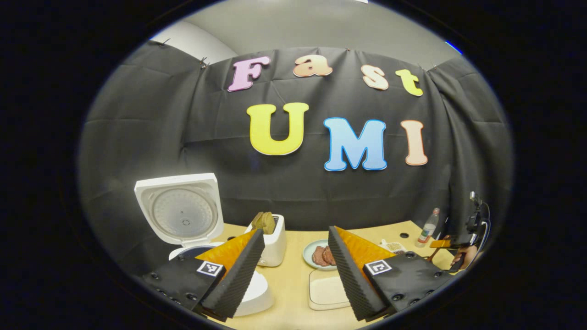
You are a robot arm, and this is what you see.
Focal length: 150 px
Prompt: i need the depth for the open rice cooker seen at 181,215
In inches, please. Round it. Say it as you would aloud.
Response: twelve inches

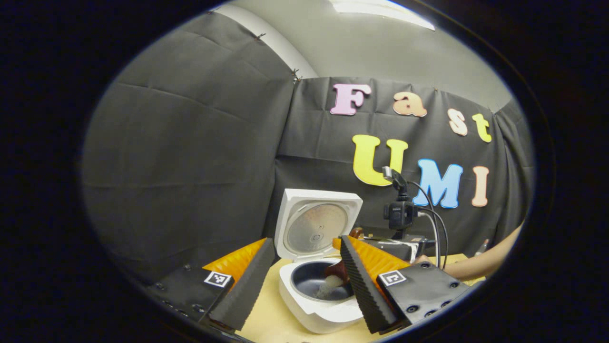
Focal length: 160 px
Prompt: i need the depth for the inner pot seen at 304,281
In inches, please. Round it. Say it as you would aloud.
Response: sixteen inches

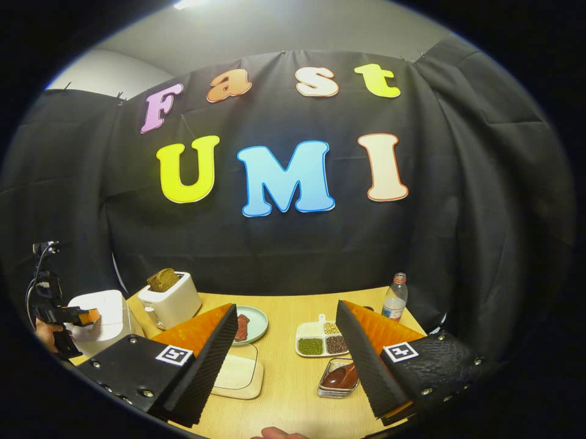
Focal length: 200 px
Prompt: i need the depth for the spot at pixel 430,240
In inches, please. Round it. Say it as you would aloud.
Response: twenty-six inches

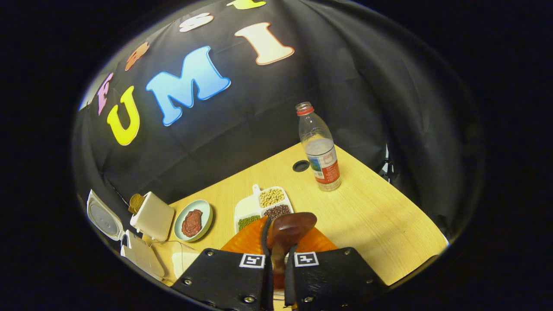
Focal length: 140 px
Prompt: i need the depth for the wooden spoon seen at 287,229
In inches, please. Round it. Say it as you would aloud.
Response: three inches

